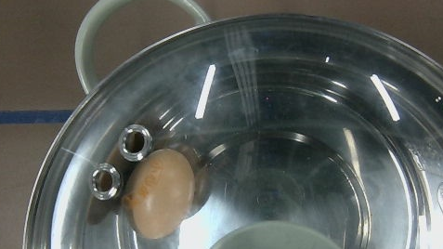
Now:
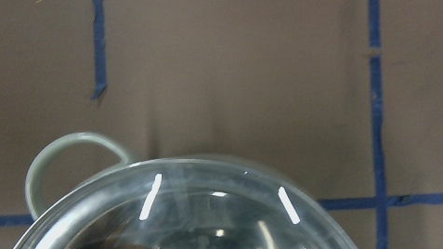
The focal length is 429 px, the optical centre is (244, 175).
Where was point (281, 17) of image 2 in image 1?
out of view
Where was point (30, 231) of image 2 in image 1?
[86, 104]
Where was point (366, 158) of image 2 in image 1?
out of view
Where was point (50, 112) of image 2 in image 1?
out of view
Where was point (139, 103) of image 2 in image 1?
out of view
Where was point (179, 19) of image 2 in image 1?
out of view
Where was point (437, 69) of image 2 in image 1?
out of view
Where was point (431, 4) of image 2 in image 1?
out of view
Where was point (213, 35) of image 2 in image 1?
out of view
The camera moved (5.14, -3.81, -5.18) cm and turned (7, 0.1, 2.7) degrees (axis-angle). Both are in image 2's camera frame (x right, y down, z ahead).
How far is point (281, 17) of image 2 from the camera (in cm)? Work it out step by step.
In image 1: out of view, so can't triangulate
Estimated depth ≈ 37.5 cm
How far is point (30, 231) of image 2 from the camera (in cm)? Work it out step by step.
In image 1: (86, 104)
Lens distortion: small
Corrected for the turn = (86, 104) rotated by (-7, -0.1, -2.7) degrees = (85, 164)
Shift in y = 164 − 231 = -67 px
Pixels from centre = 164 − 175 = -11 px
Depth = (focal length × move down − pixels from centre × move ahead) / shift = (429 × (-3.81) − (-11) × (-5.18)) / (-67) = (-1634.49 − 56.98) / (-67) = -1691.47 / (-67) = 25.2 cm
